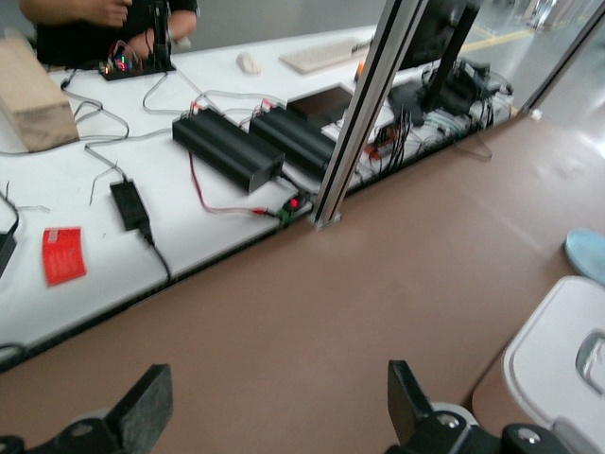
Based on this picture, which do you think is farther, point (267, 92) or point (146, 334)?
point (267, 92)

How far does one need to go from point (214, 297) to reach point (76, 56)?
84.7 cm

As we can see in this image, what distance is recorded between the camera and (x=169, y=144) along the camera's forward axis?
0.857m

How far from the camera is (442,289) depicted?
765 mm

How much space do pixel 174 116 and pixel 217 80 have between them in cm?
23.4

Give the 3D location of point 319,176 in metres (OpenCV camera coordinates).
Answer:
(0.032, -0.130, 0.876)

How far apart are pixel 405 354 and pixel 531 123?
47.99 inches

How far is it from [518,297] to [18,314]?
93.3cm

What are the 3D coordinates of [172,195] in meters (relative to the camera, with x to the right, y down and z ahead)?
(-0.276, -0.074, 0.758)

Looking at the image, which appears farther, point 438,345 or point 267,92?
point 267,92

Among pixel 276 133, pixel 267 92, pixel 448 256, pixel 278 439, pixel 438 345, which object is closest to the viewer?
pixel 278 439

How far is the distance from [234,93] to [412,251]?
0.675 metres

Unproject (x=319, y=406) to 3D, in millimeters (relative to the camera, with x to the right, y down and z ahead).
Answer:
(21, 268, 559)

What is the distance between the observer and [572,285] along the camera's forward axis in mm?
651

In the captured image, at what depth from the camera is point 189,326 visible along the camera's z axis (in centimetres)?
59.1

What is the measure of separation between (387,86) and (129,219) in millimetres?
503

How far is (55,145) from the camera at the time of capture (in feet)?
2.539

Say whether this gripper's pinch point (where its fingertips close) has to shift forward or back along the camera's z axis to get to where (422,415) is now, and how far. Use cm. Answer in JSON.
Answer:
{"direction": "back", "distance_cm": 5.3}

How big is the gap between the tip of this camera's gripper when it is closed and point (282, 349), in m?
0.460

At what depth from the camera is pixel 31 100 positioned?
0.710 m

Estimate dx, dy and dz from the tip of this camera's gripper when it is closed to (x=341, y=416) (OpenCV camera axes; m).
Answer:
(0.066, 0.221, 0.393)

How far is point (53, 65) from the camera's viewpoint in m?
0.961

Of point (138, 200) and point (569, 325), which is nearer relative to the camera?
point (569, 325)

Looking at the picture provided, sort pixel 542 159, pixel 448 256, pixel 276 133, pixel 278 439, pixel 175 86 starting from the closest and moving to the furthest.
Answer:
1. pixel 278 439
2. pixel 448 256
3. pixel 276 133
4. pixel 175 86
5. pixel 542 159

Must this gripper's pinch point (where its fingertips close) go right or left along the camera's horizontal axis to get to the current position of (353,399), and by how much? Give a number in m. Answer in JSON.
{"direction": "right", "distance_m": 0.086}

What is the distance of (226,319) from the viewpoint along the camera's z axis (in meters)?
0.614

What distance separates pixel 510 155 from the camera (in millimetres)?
1210
